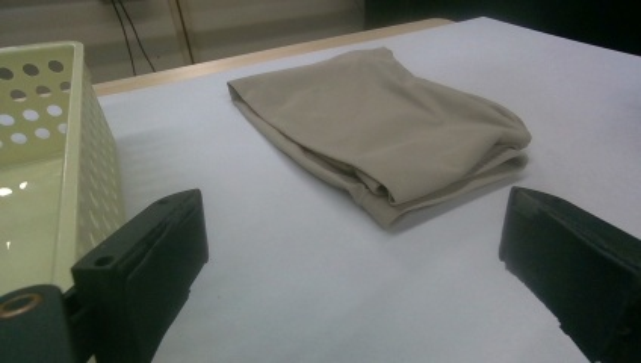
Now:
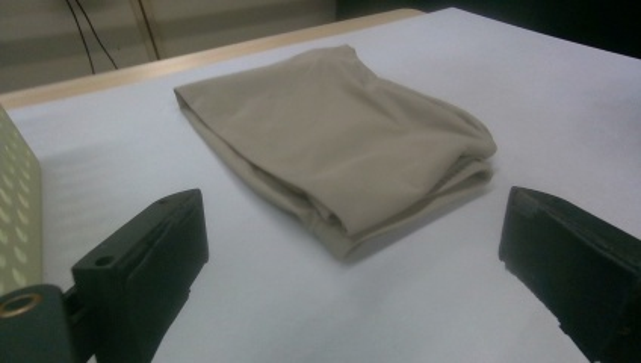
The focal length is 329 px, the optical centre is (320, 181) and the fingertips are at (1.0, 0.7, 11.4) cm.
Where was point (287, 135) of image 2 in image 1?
[333, 123]
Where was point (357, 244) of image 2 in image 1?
[402, 214]
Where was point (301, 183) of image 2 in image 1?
[350, 161]
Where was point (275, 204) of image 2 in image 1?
[325, 181]
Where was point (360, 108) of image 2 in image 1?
[399, 101]
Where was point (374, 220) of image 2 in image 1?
[418, 192]
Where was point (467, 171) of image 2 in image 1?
[503, 157]
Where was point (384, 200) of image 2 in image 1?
[427, 176]
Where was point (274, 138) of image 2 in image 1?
[321, 126]
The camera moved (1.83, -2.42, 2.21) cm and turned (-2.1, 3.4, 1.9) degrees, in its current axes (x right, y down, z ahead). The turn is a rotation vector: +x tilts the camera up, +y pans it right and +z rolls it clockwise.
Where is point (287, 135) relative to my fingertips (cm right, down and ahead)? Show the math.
In image 1: (333, 123)
Lens distortion: small
Without the rotation = (333, 123) rotated by (2.1, -3.4, -1.9) degrees = (311, 110)
Disparity in y = 110 - 135 = -25 px
Pixels from centre = 110 - 181 = -71 px
Depth = (focal length * move down - pixels from centre * move ahead) / disparity = (329 * (-2.42) - (-71) * 2.21) / (-25) = (-796.18 - (-156.91)) / (-25) = -639.27 / (-25) = 25.6 cm
Right of the camera = (x - centre x) * depth / focal length = (287 - 320) * 25.6 / 329 = -2.6 cm
Down from the camera = (y - centre y) * depth / focal length = (135 - 181) * 25.6 / 329 = -3.6 cm
Offset = (right, down, depth) - fingertips = (-2.6, -3.6, 25.6) - (1.0, 0.7, 11.4) = (-3.6, -4.3, 14.2) cm
Would closing now pinch that exact spot? no
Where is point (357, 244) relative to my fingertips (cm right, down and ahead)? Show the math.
In image 1: (402, 214)
Lens distortion: small
Without the rotation = (402, 214) rotated by (2.1, -3.4, -1.9) degrees = (382, 199)
Disparity in y = 199 - 244 = -45 px
Pixels from centre = 199 - 181 = 18 px
Depth = (focal length * move down - pixels from centre * move ahead) / disparity = (329 * (-2.42) - 18 * 2.21) / (-45) = (-796.18 - 39.78) / (-45) = -835.96 / (-45) = 18.6 cm
Right of the camera = (x - centre x) * depth / focal length = (357 - 320) * 18.6 / 329 = 2.1 cm
Down from the camera = (y - centre y) * depth / focal length = (244 - 181) * 18.6 / 329 = 3.6 cm
Offset = (right, down, depth) - fingertips = (2.1, 3.6, 18.6) - (1.0, 0.7, 11.4) = (1.1, 2.9, 7.2) cm
Would closing now pinch that exact spot? no
